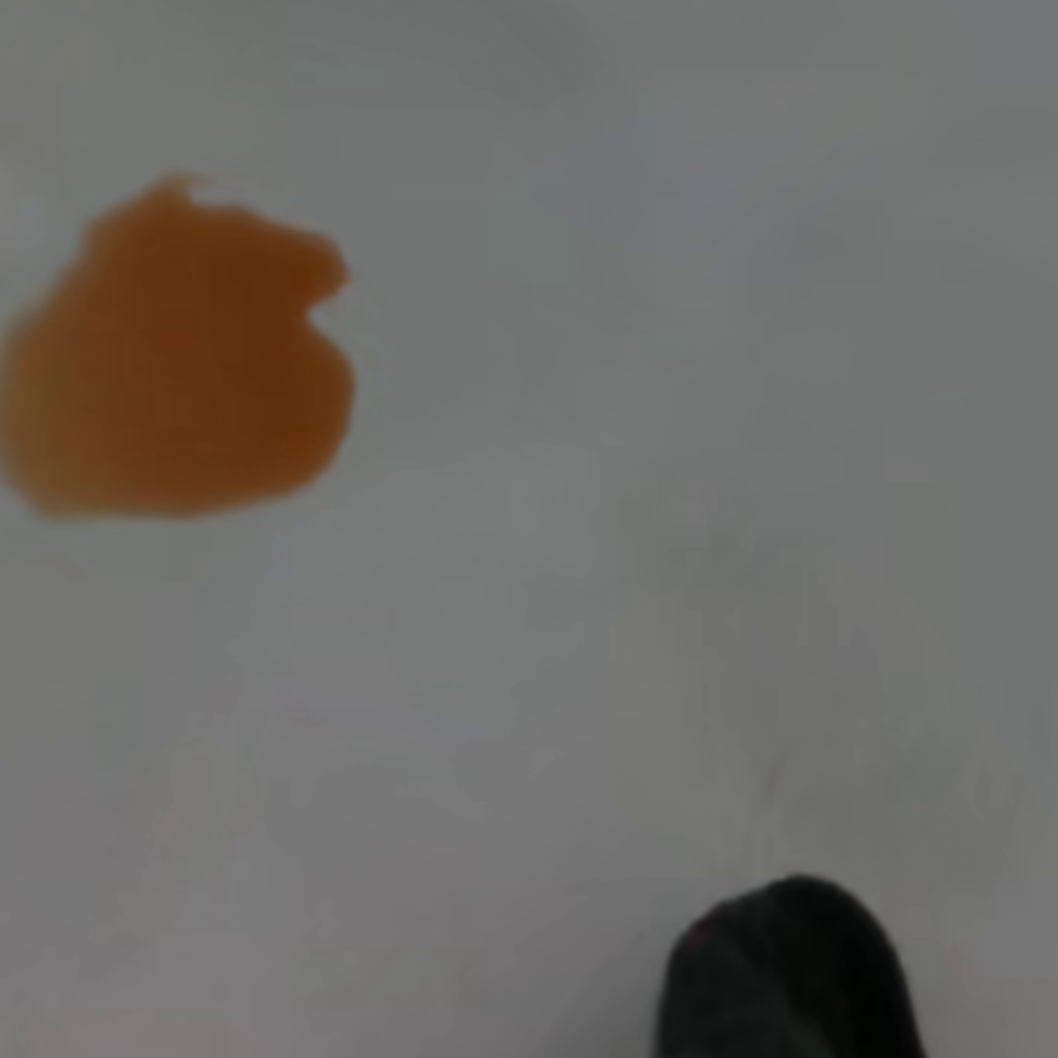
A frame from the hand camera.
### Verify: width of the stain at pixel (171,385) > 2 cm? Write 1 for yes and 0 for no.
1

